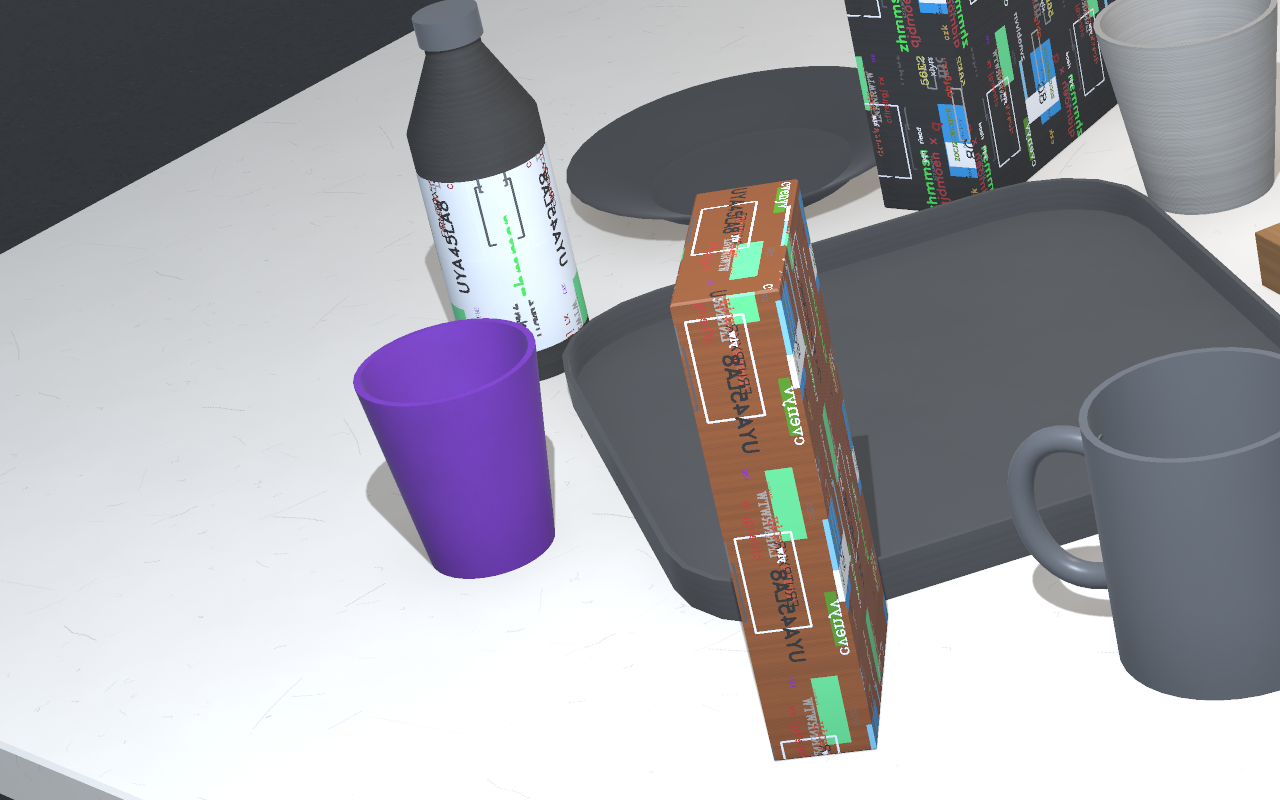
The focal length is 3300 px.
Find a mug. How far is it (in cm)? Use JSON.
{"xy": [1178, 517], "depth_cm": 113.8}
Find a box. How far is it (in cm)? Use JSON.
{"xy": [782, 468], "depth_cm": 113.8}
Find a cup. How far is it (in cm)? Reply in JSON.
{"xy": [1196, 97], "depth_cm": 149.5}
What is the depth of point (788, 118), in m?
1.728
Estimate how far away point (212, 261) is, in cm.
173.9
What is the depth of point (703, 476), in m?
1.398
